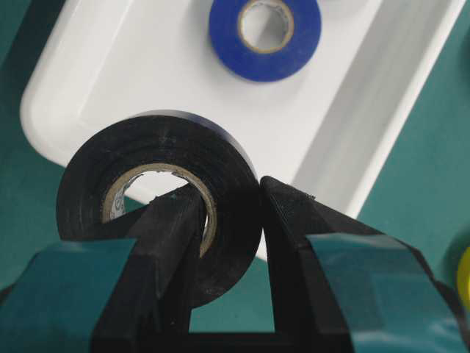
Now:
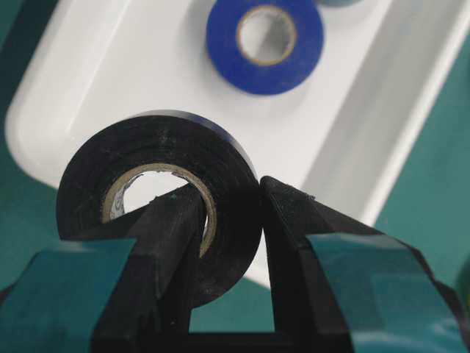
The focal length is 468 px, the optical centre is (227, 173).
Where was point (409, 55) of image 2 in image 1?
[401, 44]
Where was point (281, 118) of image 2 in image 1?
[280, 104]
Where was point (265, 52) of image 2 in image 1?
[265, 40]
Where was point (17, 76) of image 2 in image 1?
[29, 63]
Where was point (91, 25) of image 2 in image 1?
[99, 14]
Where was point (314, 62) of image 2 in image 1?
[311, 51]
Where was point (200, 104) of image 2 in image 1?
[202, 90]
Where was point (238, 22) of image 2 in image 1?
[239, 11]
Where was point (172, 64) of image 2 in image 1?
[176, 52]
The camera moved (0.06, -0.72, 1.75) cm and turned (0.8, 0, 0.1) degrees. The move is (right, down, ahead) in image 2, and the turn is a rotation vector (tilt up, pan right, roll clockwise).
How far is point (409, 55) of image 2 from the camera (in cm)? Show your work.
Same point in image 1: (401, 44)
Lens distortion: small
With the camera's turn undone = (401, 44) rotated by (-0.8, 0, -0.1) degrees = (400, 51)
Parallax in x = 400 - 409 = -9 px, too small to triangulate
Estimated depth ≈ 30.9 cm
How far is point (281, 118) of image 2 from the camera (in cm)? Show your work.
Same point in image 1: (280, 104)
Lens distortion: small
With the camera's turn undone = (280, 104) rotated by (-0.8, 0, -0.1) degrees = (280, 111)
Parallax in y = 111 - 118 = -7 px, too small to triangulate
Estimated depth ≈ 32.2 cm
